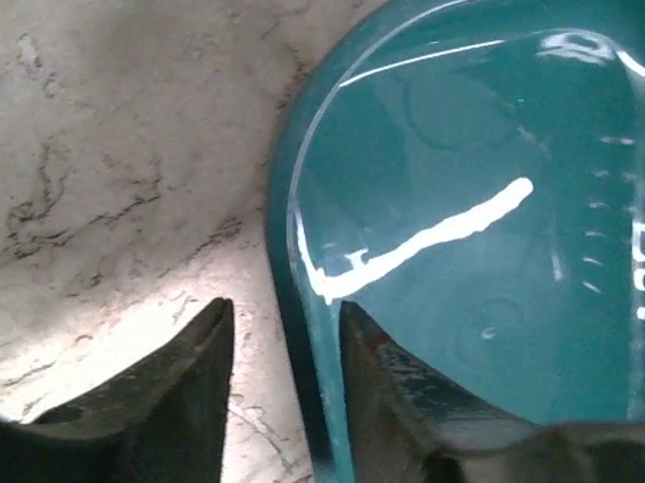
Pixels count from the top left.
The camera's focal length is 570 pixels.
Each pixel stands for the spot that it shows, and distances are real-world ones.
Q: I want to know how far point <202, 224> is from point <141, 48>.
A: 2.2 inches
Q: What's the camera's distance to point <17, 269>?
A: 6.5 inches
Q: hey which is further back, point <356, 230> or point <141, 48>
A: Point <356, 230>
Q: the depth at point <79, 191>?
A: 6.4 inches
